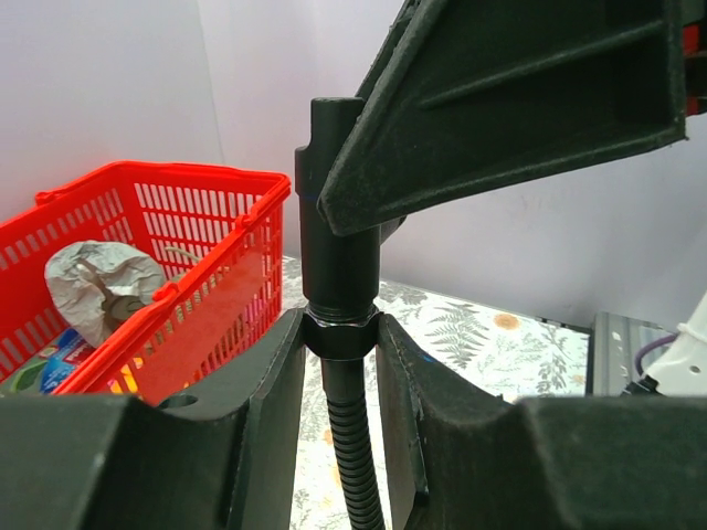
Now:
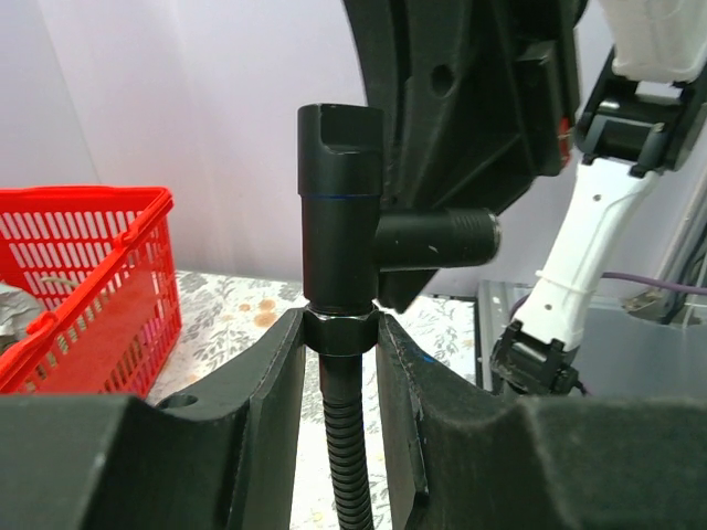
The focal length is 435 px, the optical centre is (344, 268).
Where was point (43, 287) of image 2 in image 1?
[165, 255]
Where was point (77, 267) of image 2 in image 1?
[197, 241]
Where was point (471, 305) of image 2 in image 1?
[585, 337]
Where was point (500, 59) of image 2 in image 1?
moved
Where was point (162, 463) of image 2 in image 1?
on the gripper
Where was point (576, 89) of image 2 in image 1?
moved
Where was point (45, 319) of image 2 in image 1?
[169, 289]
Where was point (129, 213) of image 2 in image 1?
[249, 196]
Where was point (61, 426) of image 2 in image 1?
on the gripper
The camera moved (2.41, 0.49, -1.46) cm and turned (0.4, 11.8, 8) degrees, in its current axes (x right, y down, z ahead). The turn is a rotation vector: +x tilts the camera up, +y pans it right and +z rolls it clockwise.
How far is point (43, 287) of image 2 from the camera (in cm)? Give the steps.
Match in image 1: (165, 255)
Lens distortion: small
With the camera's turn undone = (165, 255) rotated by (-0.4, -11.8, -8) degrees = (49, 291)
Parallax in x = 49 - 43 = 6 px, too small to triangulate
Depth by eye ≈ 69.0 cm
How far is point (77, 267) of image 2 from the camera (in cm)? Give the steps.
Match in image 1: (197, 241)
Lens distortion: small
With the camera's turn undone = (197, 241) rotated by (-0.4, -11.8, -8) degrees = (86, 271)
Parallax in x = 86 - 77 = 9 px, too small to triangulate
Depth by eye ≈ 67.5 cm
